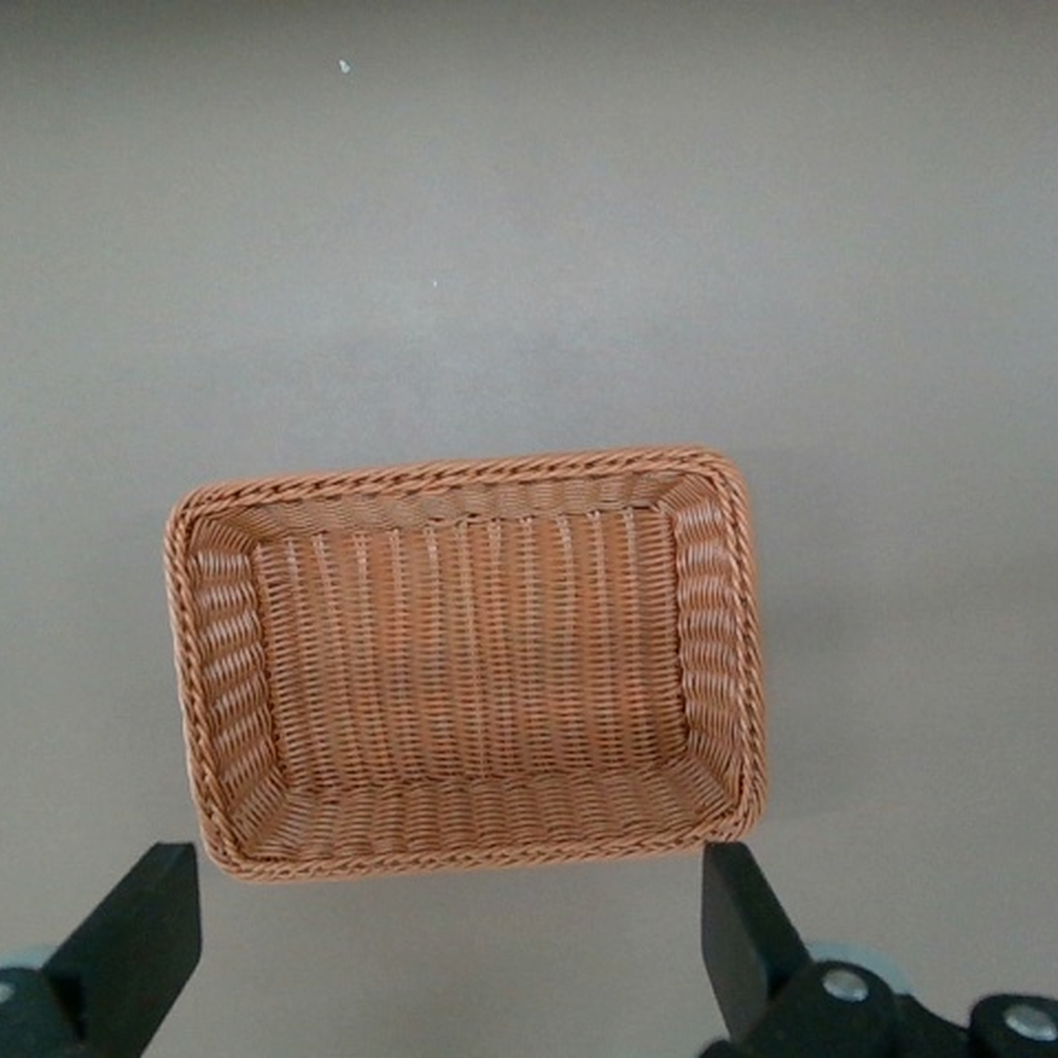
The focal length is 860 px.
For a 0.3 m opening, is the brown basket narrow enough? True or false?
true
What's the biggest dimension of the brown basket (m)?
around 0.337 m
